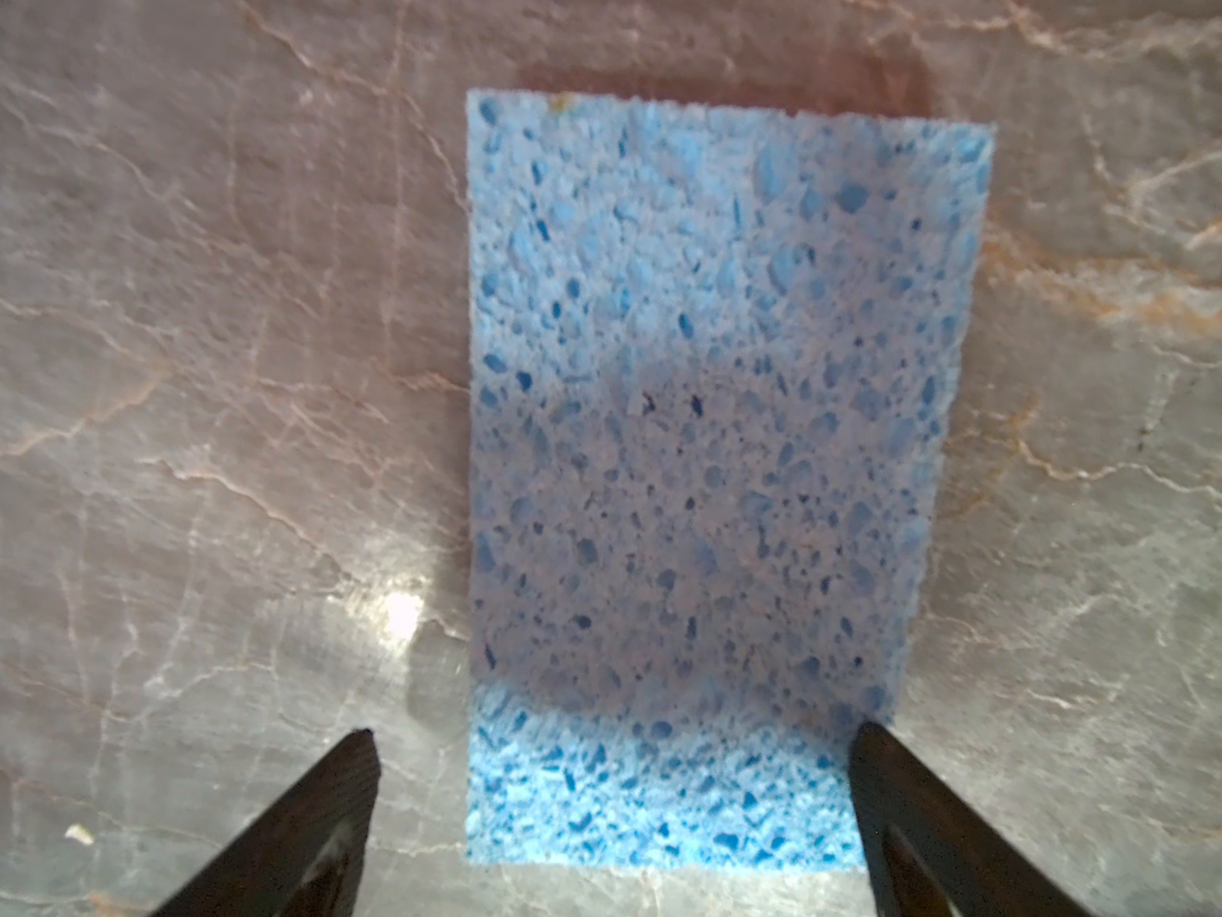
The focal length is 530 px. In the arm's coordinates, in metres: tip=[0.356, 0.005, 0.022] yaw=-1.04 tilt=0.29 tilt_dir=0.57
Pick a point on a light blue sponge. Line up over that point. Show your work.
Light blue sponge: at (721, 266)
Spot straight below the gripper: (609, 762)
Error right in the picture ≈ 0.017 m
Error up in the picture ≈ 0.079 m
Picture right, in the arm's axes = (cos(yaw), sin(yaw)) = (cos(-1.04), sin(-1.04)) = (0.506, -0.862)
Picture up, in the arm's axes = (-sin(yaw), cos(yaw)) = (0.862, 0.506)
Move = error right × picture right + error up × picture up = 0.017 × (0.506, -0.862) + 0.079 × (0.862, 0.506) = (0.077, 0.025) m
New position = tip + move = (0.356, 0.005) + (0.077, 0.025) = (0.433, 0.030) m
Length of the move = √(0.077² + 0.025²) = 0.081 m
Lined up before the move (within 0.02 m)? 0.081 ≥ 0.02, so no
